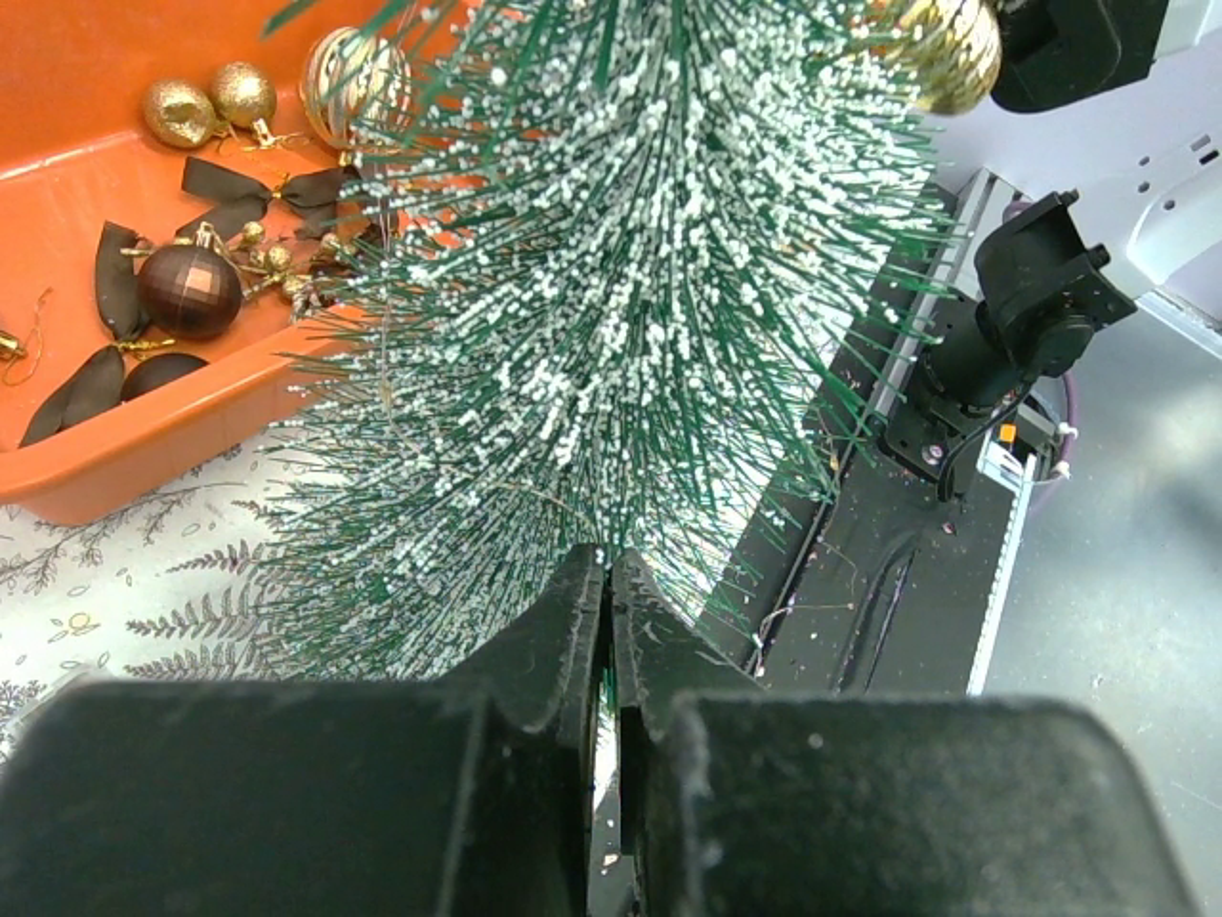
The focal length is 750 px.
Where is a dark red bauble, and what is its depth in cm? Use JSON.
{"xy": [188, 285], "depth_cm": 36.9}
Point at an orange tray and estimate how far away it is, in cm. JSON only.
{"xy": [83, 167], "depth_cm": 42.8}
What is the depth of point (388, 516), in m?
0.157
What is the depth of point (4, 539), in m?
0.332
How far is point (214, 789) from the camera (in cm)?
3.1
